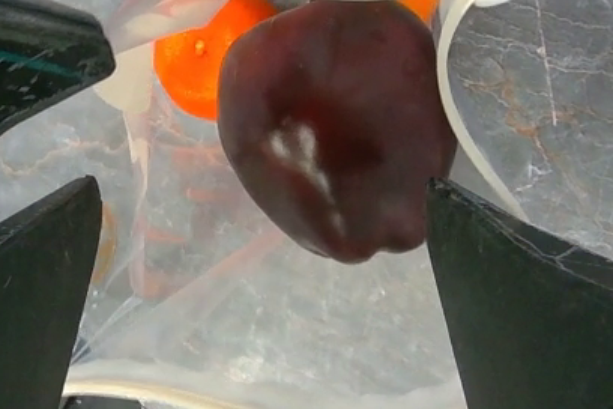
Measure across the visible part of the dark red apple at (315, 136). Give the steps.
Real size ≈ 7.1 cm
Edge pixels: (227, 157), (442, 107)
Size in pixels = sqrt((442 - 227)^2 + (157 - 107)^2) = 221 px
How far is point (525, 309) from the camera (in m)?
0.092
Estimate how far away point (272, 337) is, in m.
0.353
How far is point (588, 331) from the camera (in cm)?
7.4
